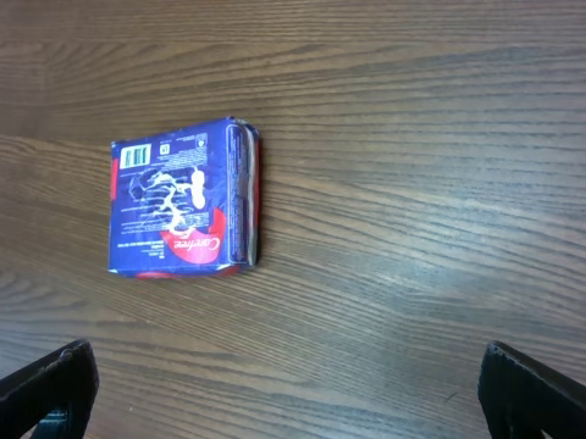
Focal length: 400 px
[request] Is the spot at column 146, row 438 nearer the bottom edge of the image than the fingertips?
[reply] Yep.
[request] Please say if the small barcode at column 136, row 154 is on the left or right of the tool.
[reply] Left, no doubt.
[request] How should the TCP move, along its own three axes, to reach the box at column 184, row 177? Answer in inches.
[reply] You'd move 3.2 inches left, 1.2 inches down and 8.9 inches forward.
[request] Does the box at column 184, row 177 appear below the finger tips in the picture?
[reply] Nope.
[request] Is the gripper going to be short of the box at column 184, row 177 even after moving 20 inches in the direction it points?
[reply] nope
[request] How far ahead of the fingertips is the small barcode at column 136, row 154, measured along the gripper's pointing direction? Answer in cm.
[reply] About 25.5 centimeters, forward only.
